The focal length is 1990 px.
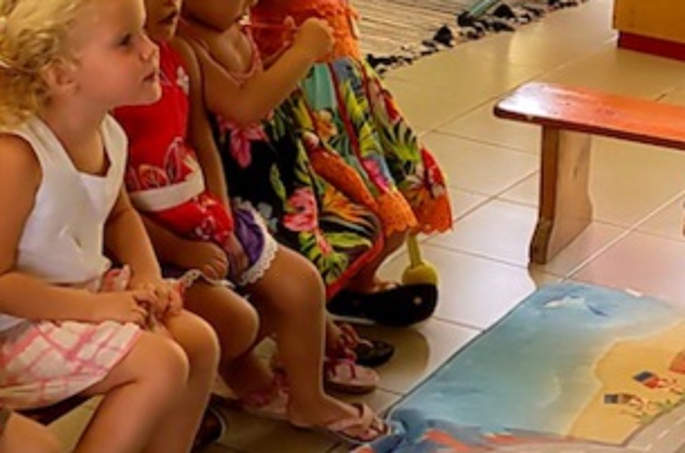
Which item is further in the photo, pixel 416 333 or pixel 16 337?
pixel 416 333

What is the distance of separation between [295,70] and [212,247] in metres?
0.35

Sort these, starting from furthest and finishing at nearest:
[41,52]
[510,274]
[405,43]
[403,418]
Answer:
[405,43] → [510,274] → [403,418] → [41,52]

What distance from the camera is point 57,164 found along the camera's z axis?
274 cm

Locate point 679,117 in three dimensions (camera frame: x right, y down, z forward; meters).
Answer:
(0.70, -0.23, 4.09)

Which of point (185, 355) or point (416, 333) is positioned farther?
point (416, 333)

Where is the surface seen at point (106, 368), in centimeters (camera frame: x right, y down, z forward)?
(-32, 20, 276)

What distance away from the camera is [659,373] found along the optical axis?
359 centimetres

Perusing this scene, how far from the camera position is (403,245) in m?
4.09

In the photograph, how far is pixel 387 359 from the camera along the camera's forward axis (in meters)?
3.64

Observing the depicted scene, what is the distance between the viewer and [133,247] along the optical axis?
2.93 m

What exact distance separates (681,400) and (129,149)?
1.09m

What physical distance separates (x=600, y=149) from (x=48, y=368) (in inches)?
92.9

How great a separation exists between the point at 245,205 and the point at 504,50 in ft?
8.02

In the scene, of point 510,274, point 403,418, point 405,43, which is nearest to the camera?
point 403,418

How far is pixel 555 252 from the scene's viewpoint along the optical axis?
4.18 meters

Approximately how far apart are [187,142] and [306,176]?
0.33m

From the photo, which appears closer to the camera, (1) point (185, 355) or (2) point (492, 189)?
(1) point (185, 355)

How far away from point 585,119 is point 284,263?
3.24ft

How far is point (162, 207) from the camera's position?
3.12 m

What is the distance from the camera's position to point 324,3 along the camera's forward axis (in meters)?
3.55

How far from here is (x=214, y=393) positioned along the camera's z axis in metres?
3.44

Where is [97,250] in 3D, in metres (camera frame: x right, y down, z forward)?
(-0.34, 0.03, 2.84)
